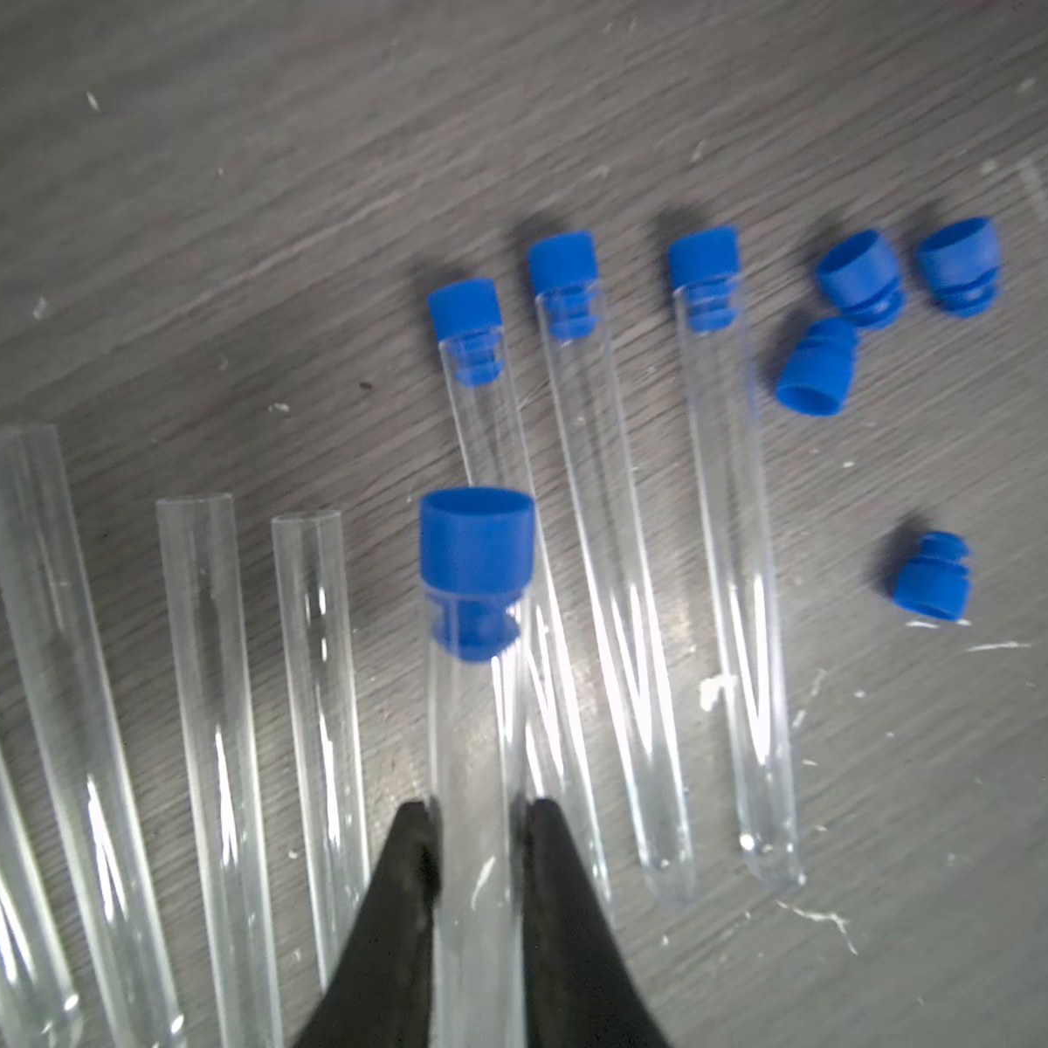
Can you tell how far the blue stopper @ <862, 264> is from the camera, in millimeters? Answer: Roughly 138 millimeters
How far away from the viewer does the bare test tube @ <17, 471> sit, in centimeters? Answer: Roughly 12.8 centimeters
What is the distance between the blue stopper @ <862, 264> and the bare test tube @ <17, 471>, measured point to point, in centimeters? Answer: Roughly 19.8 centimeters
